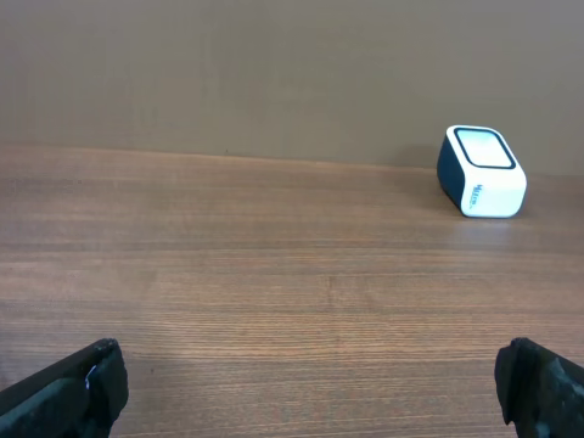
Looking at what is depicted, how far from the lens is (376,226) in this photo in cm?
47.5

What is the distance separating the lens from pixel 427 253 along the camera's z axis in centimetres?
43.5

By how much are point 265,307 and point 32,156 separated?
0.43m

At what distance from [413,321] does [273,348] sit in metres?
0.13

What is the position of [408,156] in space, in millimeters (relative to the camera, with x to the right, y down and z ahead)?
(189, -102, 631)

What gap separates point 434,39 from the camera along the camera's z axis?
0.54 m

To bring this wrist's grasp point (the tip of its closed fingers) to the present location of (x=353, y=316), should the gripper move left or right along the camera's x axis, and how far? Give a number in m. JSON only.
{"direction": "right", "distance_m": 0.049}

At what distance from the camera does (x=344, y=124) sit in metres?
0.60

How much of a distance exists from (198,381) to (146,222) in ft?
0.72

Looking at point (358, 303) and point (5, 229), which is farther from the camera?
point (5, 229)

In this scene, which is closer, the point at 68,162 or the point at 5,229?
the point at 5,229

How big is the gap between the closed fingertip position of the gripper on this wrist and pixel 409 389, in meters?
0.23

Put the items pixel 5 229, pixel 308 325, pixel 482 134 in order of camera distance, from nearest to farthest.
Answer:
pixel 308 325
pixel 5 229
pixel 482 134

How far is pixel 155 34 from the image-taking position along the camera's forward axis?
524mm

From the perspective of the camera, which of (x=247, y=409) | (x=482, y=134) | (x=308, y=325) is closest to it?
(x=247, y=409)

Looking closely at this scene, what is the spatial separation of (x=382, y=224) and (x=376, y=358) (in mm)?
205

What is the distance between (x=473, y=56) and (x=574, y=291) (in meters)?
0.35

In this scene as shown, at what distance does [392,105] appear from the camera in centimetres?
58.5

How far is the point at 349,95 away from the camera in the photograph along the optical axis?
57.5 cm

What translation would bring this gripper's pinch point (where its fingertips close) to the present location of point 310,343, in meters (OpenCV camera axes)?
(0.010, 0.066, 0.222)

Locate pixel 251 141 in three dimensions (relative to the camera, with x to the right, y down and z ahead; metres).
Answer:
(-0.061, -0.118, 0.608)

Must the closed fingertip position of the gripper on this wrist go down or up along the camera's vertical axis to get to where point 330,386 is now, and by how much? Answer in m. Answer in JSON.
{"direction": "down", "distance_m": 0.087}

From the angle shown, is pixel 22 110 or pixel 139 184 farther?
pixel 22 110

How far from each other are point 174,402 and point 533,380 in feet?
0.80

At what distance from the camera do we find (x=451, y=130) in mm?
543

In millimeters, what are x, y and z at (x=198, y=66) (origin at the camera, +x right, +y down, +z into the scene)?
(-126, -208, 547)

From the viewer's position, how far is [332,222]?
0.48 meters
